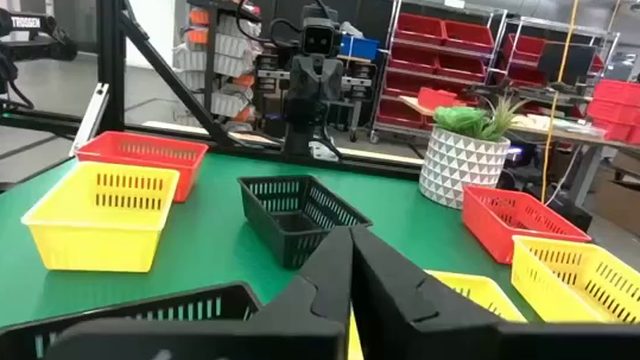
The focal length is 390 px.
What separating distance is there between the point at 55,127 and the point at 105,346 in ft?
2.709

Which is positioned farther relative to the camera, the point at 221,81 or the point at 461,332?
the point at 221,81

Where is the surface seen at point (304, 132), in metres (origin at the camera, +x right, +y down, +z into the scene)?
(-0.030, -0.090, 0.730)

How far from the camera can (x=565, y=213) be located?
8.237 ft

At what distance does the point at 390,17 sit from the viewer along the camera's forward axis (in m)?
3.038

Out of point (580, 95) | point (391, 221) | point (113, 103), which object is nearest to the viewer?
point (391, 221)

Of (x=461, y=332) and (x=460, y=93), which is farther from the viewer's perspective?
(x=460, y=93)

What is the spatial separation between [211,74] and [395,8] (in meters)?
1.499

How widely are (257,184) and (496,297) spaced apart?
0.985ft

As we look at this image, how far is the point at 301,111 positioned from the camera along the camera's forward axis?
0.717 meters

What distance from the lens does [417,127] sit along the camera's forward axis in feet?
11.400

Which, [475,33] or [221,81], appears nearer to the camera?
[221,81]

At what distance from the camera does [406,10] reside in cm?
302.6

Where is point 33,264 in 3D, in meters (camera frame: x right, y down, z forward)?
(-0.263, 0.077, 0.344)

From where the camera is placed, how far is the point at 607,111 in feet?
7.497

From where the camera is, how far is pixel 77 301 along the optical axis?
312 millimetres

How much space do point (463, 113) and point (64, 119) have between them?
731mm

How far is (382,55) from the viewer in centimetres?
311.1

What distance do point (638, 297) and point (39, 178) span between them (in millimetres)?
714

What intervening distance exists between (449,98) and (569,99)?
1314 mm

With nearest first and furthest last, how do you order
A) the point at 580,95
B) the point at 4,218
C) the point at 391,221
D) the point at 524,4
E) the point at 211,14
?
the point at 4,218, the point at 391,221, the point at 211,14, the point at 580,95, the point at 524,4

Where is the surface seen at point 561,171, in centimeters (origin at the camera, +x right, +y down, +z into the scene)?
(188.8, -6.6, 305.7)

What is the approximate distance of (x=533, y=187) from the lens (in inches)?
122.58
